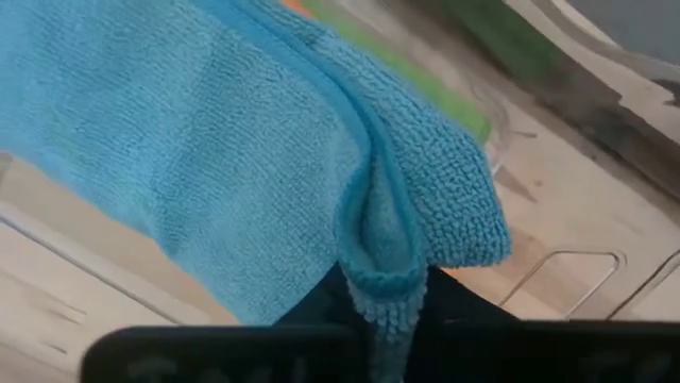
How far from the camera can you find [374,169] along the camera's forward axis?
9.4 centimetres

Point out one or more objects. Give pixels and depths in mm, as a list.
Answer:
- blue towel (385,279): 69 mm

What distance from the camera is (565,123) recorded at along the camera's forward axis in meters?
0.197

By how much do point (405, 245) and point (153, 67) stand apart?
106 mm

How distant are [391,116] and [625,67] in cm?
17.3

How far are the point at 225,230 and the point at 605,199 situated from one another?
0.725 feet

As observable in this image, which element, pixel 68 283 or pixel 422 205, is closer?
pixel 422 205

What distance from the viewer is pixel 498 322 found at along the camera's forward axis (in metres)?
0.058

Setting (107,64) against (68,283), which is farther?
(68,283)

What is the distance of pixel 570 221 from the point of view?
0.699ft

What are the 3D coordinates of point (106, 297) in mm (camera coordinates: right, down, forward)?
(-156, 70, 228)

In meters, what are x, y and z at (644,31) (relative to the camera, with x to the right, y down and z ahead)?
(0.164, -0.087, 0.183)

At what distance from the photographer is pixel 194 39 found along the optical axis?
0.114 metres

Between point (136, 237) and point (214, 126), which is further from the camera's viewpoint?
point (136, 237)

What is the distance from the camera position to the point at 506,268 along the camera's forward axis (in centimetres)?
22.2

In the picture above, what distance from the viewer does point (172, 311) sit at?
23.1 cm

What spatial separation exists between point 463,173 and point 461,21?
12.7 cm

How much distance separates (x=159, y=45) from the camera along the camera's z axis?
117mm
